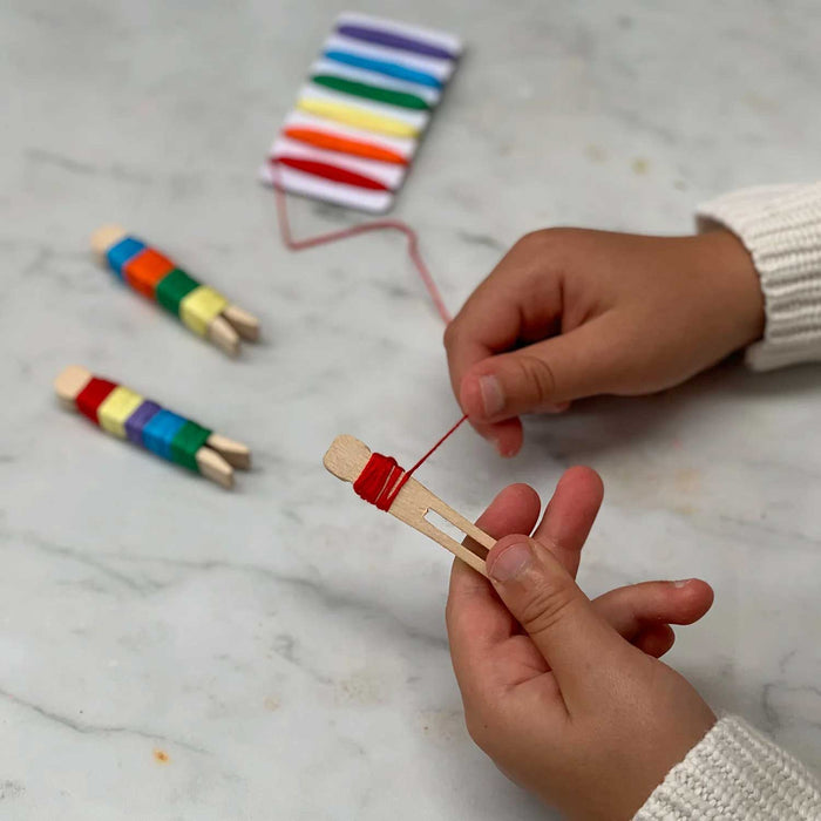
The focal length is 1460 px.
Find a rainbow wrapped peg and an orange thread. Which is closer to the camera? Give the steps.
Rainbow wrapped peg: at (150, 426), depth ≈ 62.4 cm
Orange thread: at (345, 144), depth ≈ 72.2 cm
Depths: 62.4 < 72.2
Answer: rainbow wrapped peg
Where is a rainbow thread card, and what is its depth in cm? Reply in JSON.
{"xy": [361, 113], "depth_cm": 73.4}
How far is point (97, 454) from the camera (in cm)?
63.7
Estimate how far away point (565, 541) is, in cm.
56.7
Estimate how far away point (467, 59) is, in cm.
76.5
